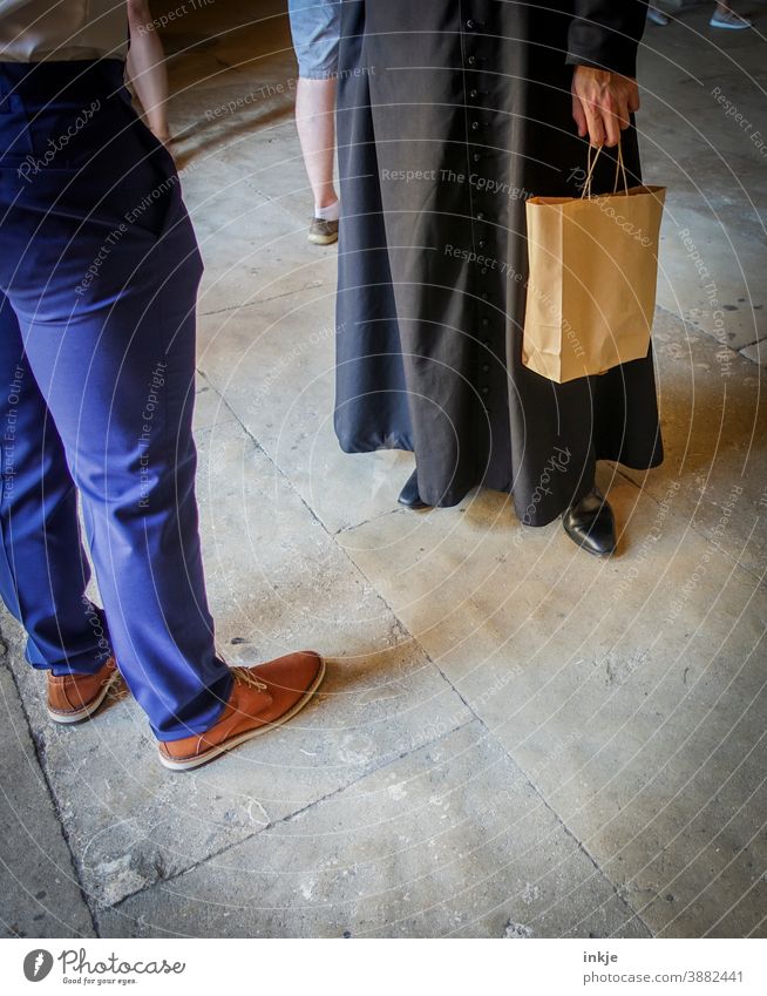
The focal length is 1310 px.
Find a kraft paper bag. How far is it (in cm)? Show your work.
Location: (590, 278)
Endpoints: (564, 381), (618, 149)
Apparent size = √((618 − 564)² + (381 − 149)²) = 238 px
Real size ≈ 32.8 cm
Distance from the camera = focal length × real size ÷ apparent size = 1310 × 32.8 ÷ 238 = 180.5 cm
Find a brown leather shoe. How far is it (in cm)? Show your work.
Location: (251, 707)
Endpoints: (165, 766), (321, 658)
Apparent size = √((321 − 165)² + (766 − 658)²) = 190 px
Real size ≈ 27.0 cm
Distance from the camera = focal length × real size ÷ apparent size = 1310 × 27.0 ÷ 190 = 186.2 cm
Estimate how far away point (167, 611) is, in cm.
168.1
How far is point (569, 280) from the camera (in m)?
1.775
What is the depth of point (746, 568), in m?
2.099
